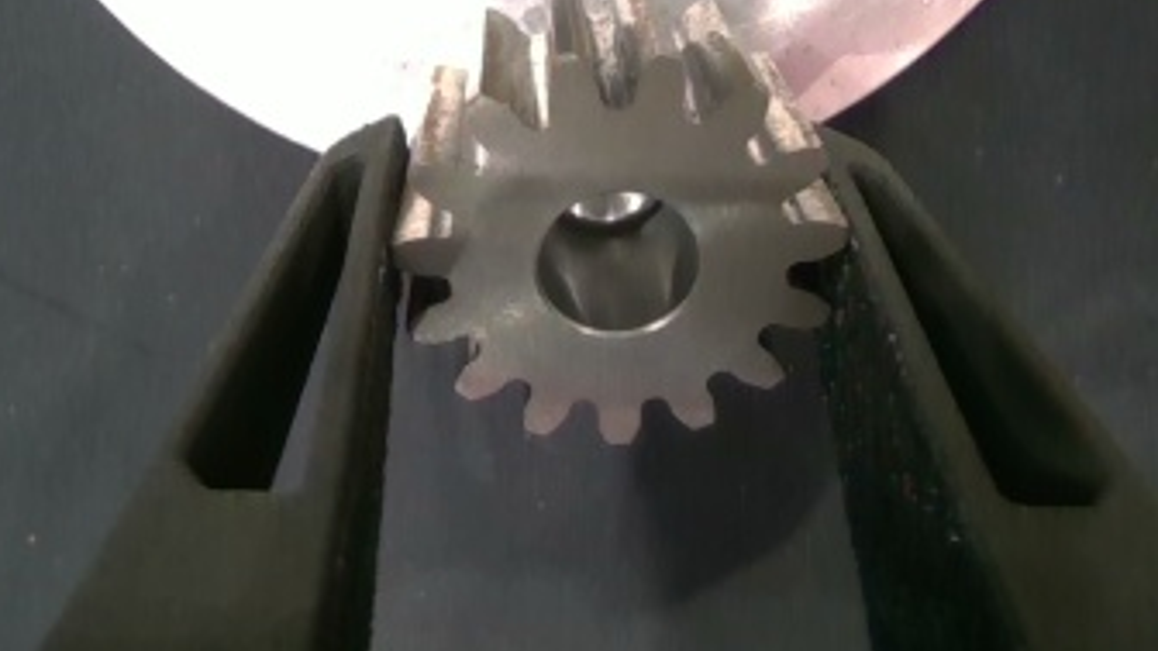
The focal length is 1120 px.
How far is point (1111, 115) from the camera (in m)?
0.159
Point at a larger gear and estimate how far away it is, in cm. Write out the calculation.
Pixel: (577, 194)
Endpoints: (413, 161), (797, 261)
Span in the image = sqrt((797 - 413)^2 + (261 - 161)^2) = 397 px
Real span ≈ 3.7 cm
Depth = focal length * real span / span in the image = 1120 * 3.7 / 397 = 10.4 cm
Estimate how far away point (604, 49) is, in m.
0.112
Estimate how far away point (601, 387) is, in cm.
11.3
